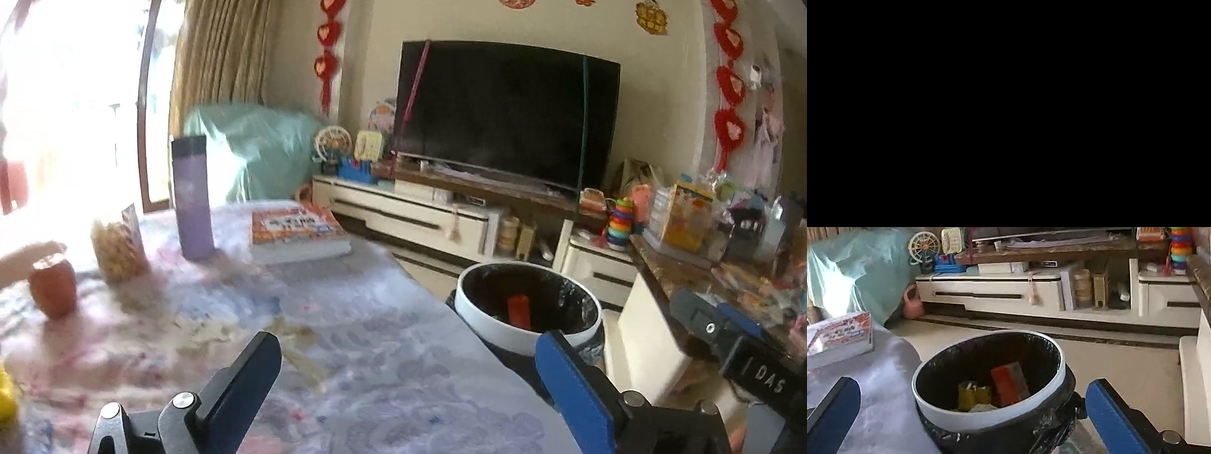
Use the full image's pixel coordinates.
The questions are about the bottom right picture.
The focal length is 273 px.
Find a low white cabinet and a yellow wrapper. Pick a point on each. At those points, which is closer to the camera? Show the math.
Low white cabinet: pixel (1009, 294), depth ≈ 151.3 cm
Yellow wrapper: pixel (972, 395), depth ≈ 38.3 cm
Depths: 38.3 < 151.3
Closer to the camera: yellow wrapper
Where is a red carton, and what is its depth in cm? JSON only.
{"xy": [1009, 382], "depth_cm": 38.2}
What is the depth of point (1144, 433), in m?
0.064
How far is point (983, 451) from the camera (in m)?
0.245
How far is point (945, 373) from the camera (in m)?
0.394
